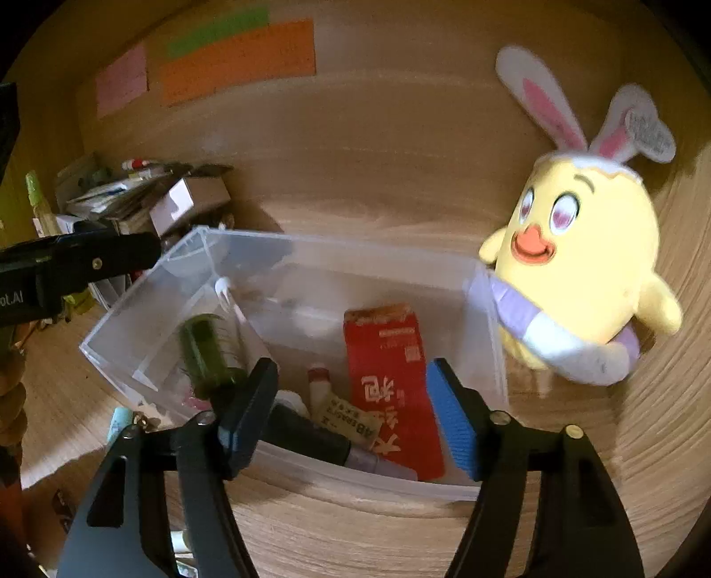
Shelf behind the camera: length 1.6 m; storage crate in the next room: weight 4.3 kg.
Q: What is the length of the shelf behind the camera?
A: 1.6 m
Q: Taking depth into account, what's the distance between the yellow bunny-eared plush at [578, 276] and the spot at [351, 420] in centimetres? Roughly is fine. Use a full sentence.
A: The spot at [351, 420] lies at a distance from the yellow bunny-eared plush at [578, 276] of about 16 centimeters.
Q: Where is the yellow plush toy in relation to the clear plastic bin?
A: Next to the bin, on its right
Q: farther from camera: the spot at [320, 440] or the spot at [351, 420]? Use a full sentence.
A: Looking at the spot at [320, 440] and the spot at [351, 420], the one further back is the spot at [351, 420].
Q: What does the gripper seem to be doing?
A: Reaching toward items in a clear bin
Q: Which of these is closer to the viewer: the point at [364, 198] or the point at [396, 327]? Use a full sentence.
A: Comparing the point at [364, 198] and the point at [396, 327], the smaller distance from the camera belongs to the point at [396, 327].
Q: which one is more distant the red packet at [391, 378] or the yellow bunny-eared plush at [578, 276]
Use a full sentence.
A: Comparing the yellow bunny-eared plush at [578, 276] and the red packet at [391, 378], the more distant object is the red packet.
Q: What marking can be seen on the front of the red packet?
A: It has large, pale written characters on it.
